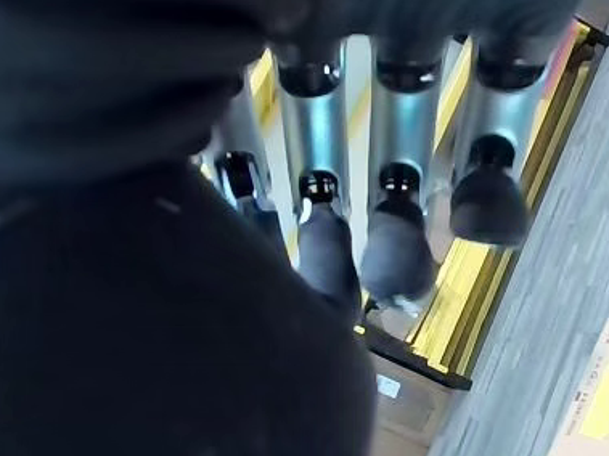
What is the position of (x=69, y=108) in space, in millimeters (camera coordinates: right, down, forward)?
(-30, -15, 69)

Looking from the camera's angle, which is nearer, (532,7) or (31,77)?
(31,77)

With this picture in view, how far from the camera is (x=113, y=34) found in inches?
2.68

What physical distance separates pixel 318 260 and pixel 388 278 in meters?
0.021

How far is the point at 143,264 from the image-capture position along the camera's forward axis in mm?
69

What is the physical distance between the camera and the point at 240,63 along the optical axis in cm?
7.4

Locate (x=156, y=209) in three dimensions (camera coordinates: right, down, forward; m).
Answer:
(-0.021, -0.002, 0.072)

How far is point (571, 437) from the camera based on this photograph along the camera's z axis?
41.3cm

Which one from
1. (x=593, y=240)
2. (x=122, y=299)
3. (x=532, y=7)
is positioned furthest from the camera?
(x=593, y=240)

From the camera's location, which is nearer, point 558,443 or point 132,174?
point 132,174

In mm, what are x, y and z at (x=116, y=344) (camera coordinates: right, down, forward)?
(-25, 16, 68)

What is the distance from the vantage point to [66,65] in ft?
0.241

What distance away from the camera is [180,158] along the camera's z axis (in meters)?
0.076

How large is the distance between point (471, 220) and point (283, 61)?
0.187 ft

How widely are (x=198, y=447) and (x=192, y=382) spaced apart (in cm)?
1.9

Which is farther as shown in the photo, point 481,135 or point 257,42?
point 481,135

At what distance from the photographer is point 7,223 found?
88 millimetres

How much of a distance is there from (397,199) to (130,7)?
73 mm

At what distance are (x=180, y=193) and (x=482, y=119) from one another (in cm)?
8.7

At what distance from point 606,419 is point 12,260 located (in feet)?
1.441

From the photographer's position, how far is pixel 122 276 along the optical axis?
0.068 m

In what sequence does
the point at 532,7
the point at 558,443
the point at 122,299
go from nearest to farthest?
the point at 122,299 → the point at 532,7 → the point at 558,443

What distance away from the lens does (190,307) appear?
0.068m
